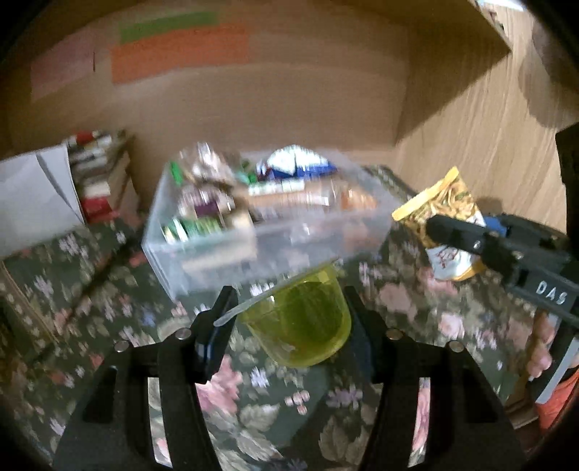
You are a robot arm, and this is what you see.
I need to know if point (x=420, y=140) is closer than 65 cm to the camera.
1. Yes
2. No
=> 1
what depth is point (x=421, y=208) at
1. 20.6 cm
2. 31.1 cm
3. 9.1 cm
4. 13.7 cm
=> 4
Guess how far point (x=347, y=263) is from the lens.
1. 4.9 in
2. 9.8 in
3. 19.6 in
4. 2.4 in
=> 2
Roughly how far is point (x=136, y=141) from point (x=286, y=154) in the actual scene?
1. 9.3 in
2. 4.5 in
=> 1
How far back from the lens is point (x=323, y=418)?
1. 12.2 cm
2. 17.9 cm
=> 1
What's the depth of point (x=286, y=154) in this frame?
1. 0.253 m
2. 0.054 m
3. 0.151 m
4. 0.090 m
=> 1
